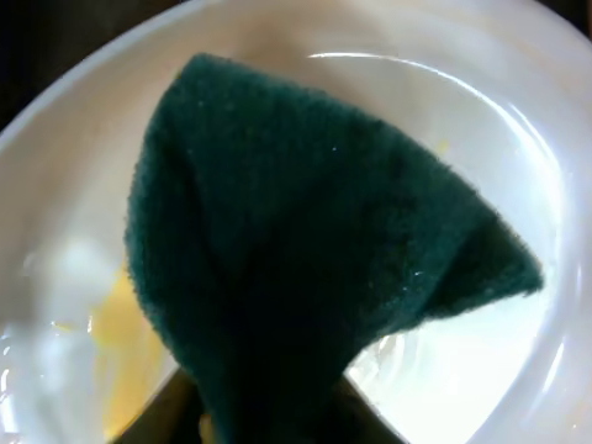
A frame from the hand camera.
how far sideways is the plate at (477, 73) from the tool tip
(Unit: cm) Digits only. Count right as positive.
+5
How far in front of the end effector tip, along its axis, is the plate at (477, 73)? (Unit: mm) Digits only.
30
